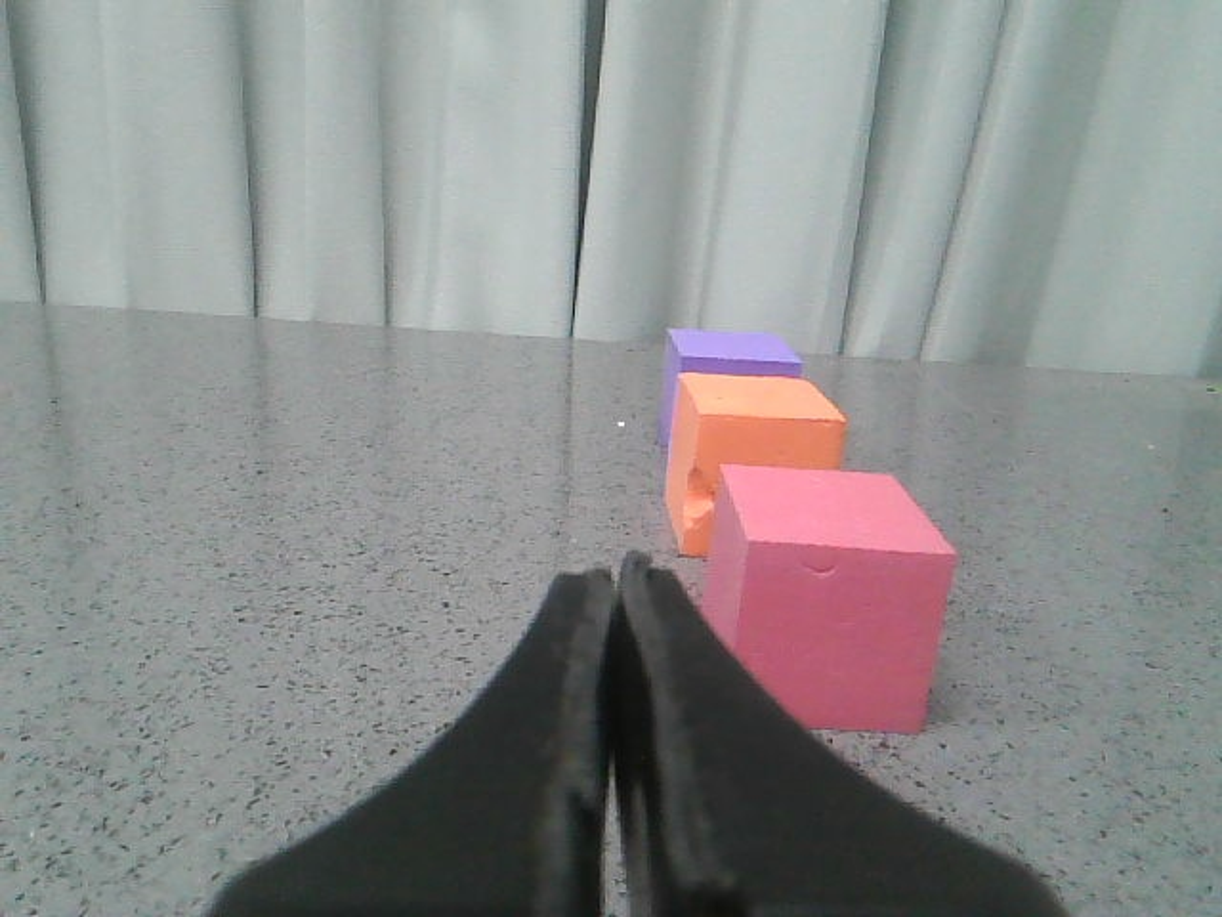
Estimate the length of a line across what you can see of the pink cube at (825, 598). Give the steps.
Real size ≈ 7.5 cm
Opposite edges: (707, 583), (942, 613)
Size in the image = √((942 − 707)² + (613 − 583)²) = 237 px
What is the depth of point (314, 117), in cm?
66.1
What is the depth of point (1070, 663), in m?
0.32
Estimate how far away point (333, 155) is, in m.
0.68
